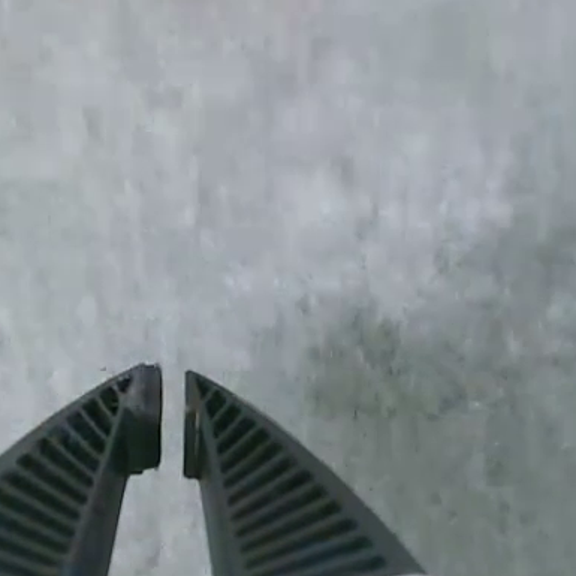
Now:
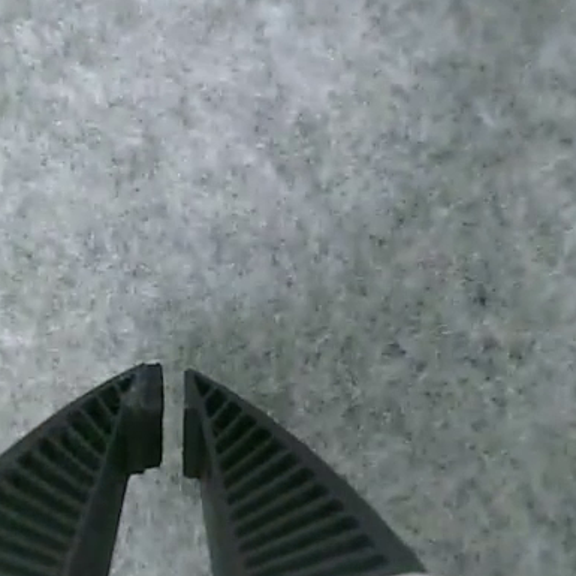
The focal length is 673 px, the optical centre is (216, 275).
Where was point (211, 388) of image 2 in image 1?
on the gripper
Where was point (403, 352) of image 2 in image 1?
[440, 498]
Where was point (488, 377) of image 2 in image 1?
[500, 527]
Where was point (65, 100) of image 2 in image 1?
[226, 286]
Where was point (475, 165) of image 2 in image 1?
[501, 374]
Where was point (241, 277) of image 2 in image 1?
[330, 425]
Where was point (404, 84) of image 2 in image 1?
[457, 312]
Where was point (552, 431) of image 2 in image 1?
[543, 575]
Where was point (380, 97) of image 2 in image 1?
[439, 318]
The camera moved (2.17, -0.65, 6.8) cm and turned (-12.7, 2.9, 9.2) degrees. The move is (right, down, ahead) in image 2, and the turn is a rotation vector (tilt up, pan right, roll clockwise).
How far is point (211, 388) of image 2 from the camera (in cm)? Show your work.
Same point in image 1: it moves with the camera, so can't triangulate
Depth by eye: about 12.1 cm
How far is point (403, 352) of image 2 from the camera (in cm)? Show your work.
Same point in image 1: (440, 498)
Lens distortion: small
Corrected for the turn = (440, 498) rotated by (12.7, -2.9, -9.2) degrees = (414, 307)
Disparity in y = 307 - 352 = -45 px
Pixels from centre = 307 - 275 = 32 px
Depth = (focal length * move down - pixels from centre * move ahead) / disparity = (673 * (-0.65) - 32 * 6.8) / (-45) = (-437.45 - 217.6) / (-45) = -655.05 / (-45) = 14.6 cm
